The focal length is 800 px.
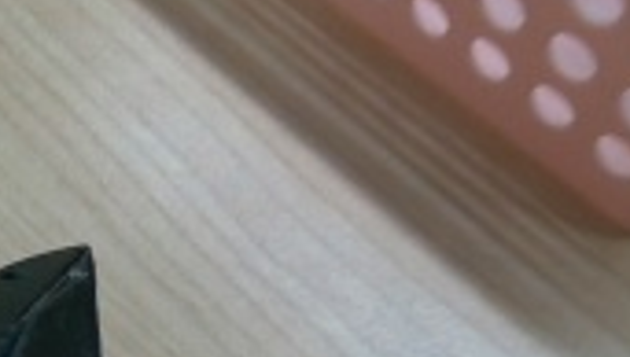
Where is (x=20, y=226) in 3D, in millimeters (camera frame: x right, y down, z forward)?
(-61, 10, 167)

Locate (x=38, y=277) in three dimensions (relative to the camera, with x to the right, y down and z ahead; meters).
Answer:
(-0.030, 0.011, 0.087)

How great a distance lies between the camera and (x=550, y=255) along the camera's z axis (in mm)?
160

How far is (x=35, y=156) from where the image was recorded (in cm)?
17.5

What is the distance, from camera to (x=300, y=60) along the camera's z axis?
184 millimetres

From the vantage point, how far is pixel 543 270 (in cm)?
15.8

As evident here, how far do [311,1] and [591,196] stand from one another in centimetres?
7.9

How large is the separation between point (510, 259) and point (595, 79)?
42 mm

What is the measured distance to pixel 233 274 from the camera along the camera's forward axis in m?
0.161

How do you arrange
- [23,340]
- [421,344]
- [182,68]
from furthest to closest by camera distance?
1. [182,68]
2. [421,344]
3. [23,340]

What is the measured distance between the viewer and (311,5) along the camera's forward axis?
19.1 centimetres

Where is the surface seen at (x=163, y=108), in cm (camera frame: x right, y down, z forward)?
(-3.3, -1.5, 17.9)

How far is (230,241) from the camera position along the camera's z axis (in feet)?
0.538

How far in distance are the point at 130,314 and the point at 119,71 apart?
5.8 cm

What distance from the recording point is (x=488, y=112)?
0.167 metres

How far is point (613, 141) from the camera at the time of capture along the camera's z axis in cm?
14.2

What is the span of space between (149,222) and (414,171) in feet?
0.185

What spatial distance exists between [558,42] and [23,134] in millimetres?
113

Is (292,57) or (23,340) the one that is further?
(292,57)

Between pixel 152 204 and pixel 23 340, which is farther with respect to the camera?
pixel 152 204

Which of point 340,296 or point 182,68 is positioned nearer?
point 340,296

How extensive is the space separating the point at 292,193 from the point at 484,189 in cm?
4.0

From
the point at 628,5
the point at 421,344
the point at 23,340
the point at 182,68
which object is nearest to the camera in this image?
the point at 23,340
